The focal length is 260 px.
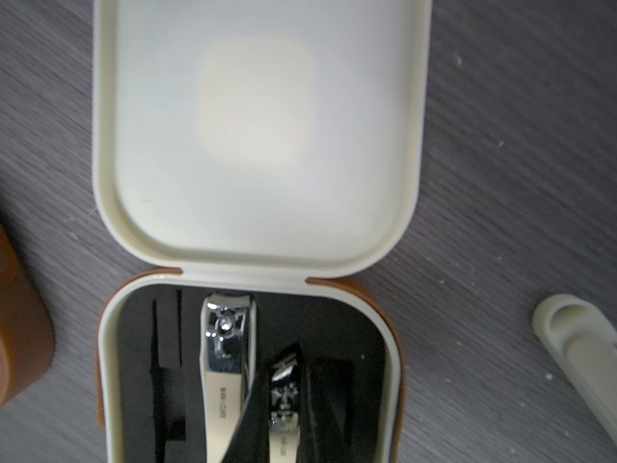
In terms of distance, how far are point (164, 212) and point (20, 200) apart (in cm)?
6.2

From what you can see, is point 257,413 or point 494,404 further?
point 494,404

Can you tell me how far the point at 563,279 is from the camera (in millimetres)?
99

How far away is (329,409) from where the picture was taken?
2.90 inches

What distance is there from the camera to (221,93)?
0.088m

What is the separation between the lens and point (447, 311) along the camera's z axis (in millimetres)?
102

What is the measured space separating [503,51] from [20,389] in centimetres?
21.5

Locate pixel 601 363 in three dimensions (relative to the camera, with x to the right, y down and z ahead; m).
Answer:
(0.101, 0.043, 0.096)

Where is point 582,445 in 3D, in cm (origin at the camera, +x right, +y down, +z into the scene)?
(10.7, 7.8, 10.8)

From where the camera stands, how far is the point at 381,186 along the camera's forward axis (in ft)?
0.308

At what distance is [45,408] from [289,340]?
4.99 inches

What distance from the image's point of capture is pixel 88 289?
103 mm

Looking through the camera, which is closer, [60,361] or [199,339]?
[199,339]

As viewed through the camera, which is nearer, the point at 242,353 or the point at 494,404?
the point at 242,353

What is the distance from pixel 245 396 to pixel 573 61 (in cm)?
14.8

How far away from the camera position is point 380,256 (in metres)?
0.097

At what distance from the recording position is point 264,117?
0.089 metres

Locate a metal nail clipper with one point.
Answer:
(284, 404)
